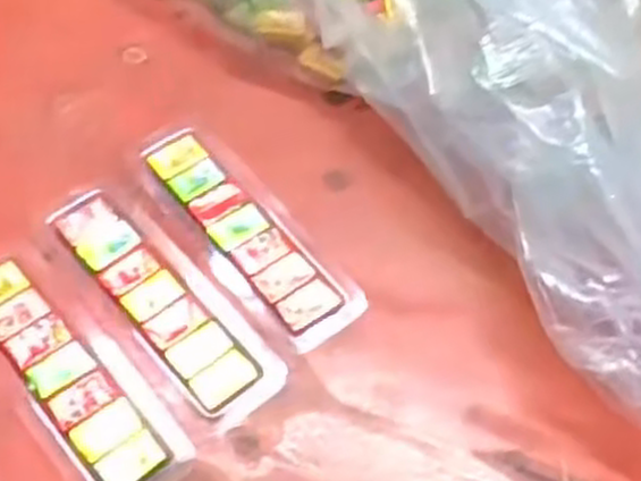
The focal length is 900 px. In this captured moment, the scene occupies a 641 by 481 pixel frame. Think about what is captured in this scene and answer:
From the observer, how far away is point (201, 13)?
1.647 ft

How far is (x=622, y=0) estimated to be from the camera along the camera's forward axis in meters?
0.416

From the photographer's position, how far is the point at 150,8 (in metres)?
0.505

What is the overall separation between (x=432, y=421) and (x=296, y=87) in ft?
0.635

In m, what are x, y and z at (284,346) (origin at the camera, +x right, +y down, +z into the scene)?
(-0.016, 0.046, 0.395)

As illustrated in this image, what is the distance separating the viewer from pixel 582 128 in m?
0.365

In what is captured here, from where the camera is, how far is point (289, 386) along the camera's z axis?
390 millimetres

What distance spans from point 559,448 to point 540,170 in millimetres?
119

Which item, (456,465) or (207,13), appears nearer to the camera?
(456,465)

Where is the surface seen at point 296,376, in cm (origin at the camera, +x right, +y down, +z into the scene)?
(-1.0, 5.9, 39.3)

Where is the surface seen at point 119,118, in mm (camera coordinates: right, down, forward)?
(-104, -63, 468)

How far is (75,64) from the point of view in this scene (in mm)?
489

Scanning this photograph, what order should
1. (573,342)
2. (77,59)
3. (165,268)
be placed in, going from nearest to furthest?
(573,342), (165,268), (77,59)

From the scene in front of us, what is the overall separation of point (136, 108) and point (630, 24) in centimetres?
24.6

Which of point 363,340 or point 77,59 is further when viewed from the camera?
point 77,59

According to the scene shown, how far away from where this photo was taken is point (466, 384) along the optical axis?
39.6 centimetres

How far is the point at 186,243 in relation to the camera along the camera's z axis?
41.8 cm

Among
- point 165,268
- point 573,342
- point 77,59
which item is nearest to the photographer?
point 573,342

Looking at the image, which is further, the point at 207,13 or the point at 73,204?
the point at 207,13

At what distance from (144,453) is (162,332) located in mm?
55

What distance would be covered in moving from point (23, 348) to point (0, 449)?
44 millimetres

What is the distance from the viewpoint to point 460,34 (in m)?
0.415

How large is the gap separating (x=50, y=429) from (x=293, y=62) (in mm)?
228
